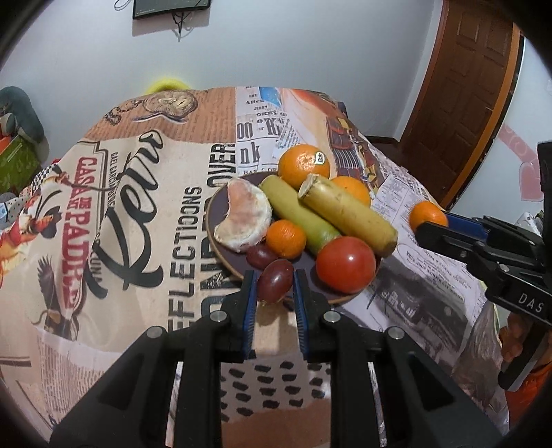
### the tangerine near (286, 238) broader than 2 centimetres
Yes

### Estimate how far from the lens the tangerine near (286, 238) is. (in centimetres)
Approx. 18.4 centimetres

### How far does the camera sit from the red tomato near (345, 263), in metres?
Approx. 0.154 metres

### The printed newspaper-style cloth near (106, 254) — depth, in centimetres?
Approx. 16.4 centimetres

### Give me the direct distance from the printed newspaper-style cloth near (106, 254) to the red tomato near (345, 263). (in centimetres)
Approx. 22.8 centimetres

